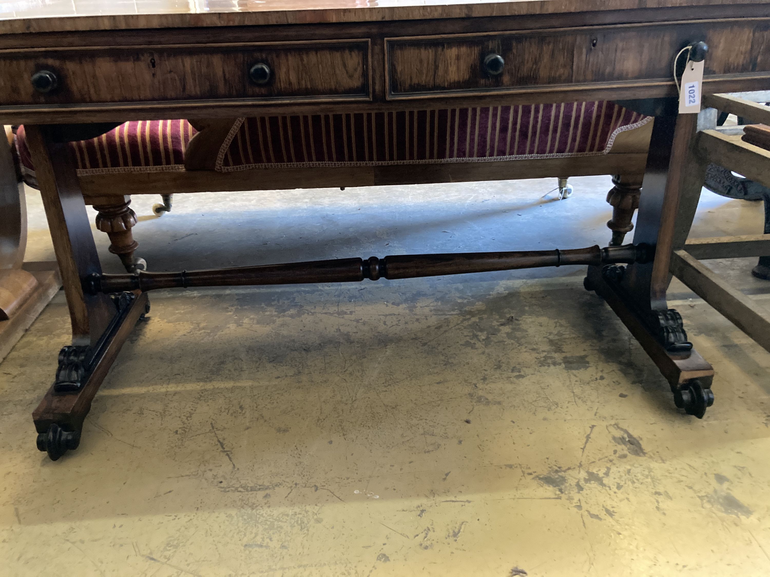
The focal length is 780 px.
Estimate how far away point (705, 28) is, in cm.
118.1
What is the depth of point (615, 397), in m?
1.40
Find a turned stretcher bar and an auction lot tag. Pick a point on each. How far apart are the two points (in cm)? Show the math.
Turned stretcher bar: at (373, 268), depth ~ 150.7 cm
Auction lot tag: at (691, 88), depth ~ 119.8 cm
Gap in the image plane ~ 55.7 cm
Depth gap = 150.7 - 119.8 = 30.9 cm
Total distance = sqrt(gap in the image plane**2 + depth gap**2) = sqrt(55.7**2 + 30.9**2) = 63.7 cm
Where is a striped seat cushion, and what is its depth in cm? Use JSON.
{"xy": [363, 138], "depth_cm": 166.0}
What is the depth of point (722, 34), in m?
1.19
